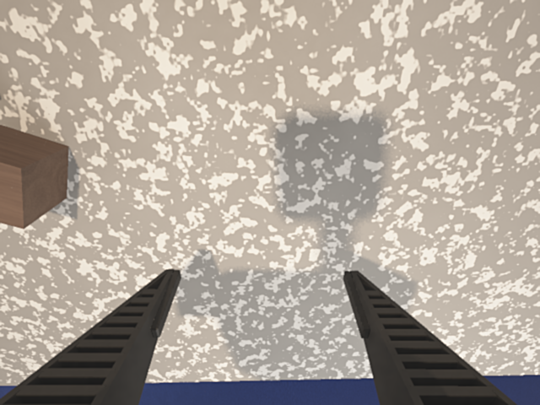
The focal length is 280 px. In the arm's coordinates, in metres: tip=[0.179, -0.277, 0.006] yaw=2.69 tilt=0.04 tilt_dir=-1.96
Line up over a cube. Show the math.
Cube: at (30, 176)
Going straight down, the gripper lands at: (263, 228)
Offset right in the picture ≈ -0.089 m
Offset up in the picture ≈ 0.038 m
Picture right, in the arm's axes = (cos(yaw), sin(yaw)) = (cos(2.69), sin(2.69)) = (-0.900, 0.436)
Picture up, in the arm's axes = (-sin(yaw), cos(yaw)) = (-0.436, -0.900)
Move = offset right × picture right + offset up × picture up = -0.089 × (-0.900, 0.436) + 0.038 × (-0.436, -0.900) = (0.064, -0.073) m
New position = tip + move = (0.179, -0.277) + (0.064, -0.073) = (0.243, -0.350) m
Length of the move = √(0.064² + (-0.073)²) = 0.097 m
Lined up before the move (within 0.02 m)? 0.097 ≥ 0.02, so no
